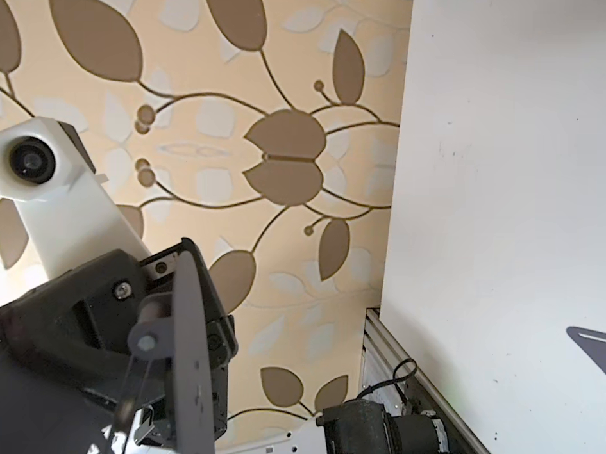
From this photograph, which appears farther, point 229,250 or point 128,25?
point 229,250

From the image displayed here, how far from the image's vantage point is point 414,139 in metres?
0.65

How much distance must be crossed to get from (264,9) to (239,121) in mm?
165

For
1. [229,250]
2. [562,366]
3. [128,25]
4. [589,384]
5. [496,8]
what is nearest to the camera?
[589,384]

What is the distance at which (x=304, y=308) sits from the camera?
0.81m

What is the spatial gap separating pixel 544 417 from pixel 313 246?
0.48m

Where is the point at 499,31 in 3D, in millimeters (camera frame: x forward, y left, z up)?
(448, -206, 189)

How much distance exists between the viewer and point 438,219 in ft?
1.89

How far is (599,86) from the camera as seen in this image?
1.058ft

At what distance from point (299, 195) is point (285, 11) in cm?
27.5

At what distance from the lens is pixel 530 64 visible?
402 mm

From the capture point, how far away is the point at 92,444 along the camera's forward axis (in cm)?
16.2

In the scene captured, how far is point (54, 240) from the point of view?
0.24 metres

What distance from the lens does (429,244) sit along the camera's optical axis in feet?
1.97

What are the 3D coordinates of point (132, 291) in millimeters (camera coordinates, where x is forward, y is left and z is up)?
(218, 85, -30)

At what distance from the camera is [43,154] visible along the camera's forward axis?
0.24 meters

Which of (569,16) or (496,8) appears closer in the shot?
(569,16)

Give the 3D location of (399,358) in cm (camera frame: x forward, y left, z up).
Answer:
(67.6, -15.7, -19.7)

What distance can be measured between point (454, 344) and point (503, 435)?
12.0 cm

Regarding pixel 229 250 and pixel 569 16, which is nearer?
pixel 569 16

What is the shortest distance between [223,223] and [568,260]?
543 millimetres

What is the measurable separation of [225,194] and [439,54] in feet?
1.28

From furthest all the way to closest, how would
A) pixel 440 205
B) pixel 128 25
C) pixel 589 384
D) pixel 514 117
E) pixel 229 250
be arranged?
pixel 229 250
pixel 128 25
pixel 440 205
pixel 514 117
pixel 589 384
